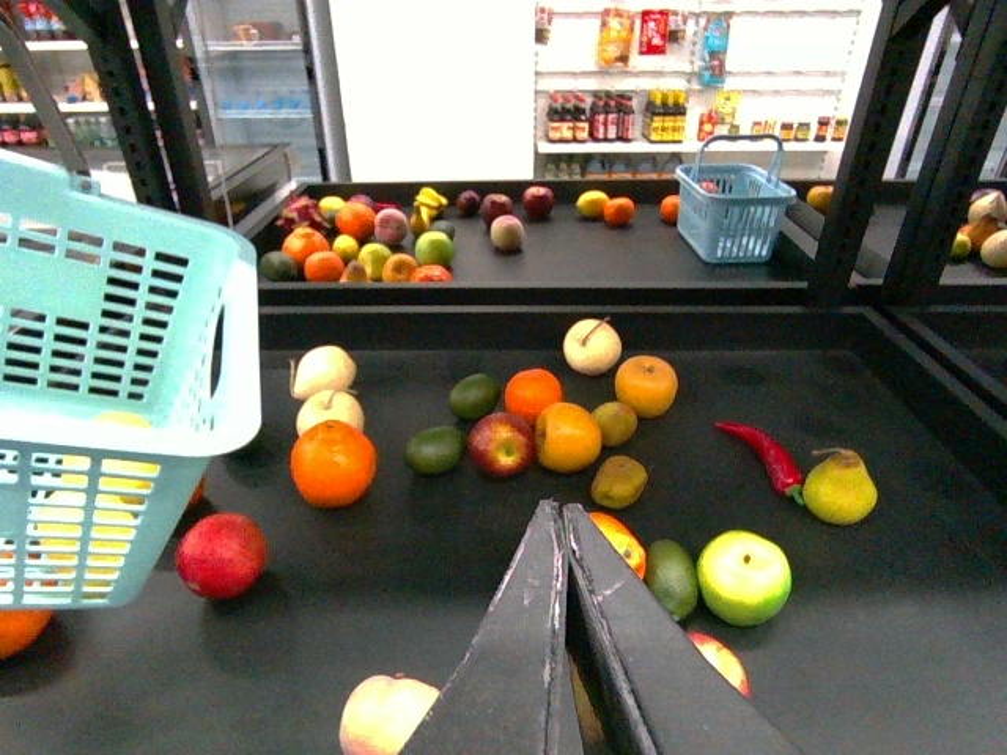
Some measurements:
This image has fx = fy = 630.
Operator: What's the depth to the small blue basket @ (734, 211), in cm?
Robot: 133.8 centimetres
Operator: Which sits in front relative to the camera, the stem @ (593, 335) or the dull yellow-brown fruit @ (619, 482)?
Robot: the dull yellow-brown fruit
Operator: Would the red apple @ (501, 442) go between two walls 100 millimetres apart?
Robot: yep
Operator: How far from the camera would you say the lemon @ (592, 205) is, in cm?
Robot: 167.9 centimetres
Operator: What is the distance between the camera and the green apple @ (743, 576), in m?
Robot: 0.567 metres
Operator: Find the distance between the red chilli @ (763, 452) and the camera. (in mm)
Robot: 780 millimetres
